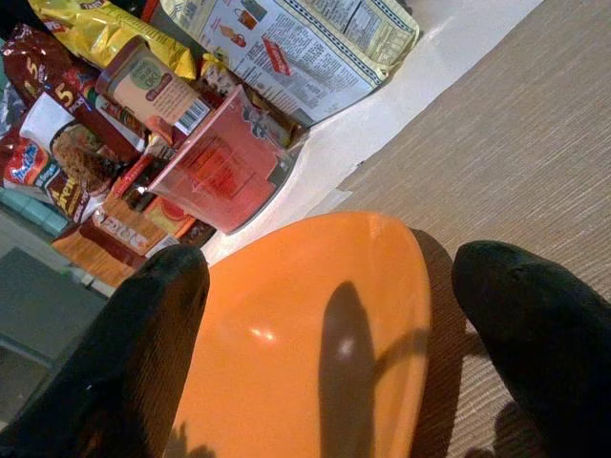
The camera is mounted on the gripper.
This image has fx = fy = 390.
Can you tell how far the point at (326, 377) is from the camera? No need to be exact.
5 inches.
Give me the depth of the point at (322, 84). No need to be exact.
13 inches.
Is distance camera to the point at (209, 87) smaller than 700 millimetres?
Yes.
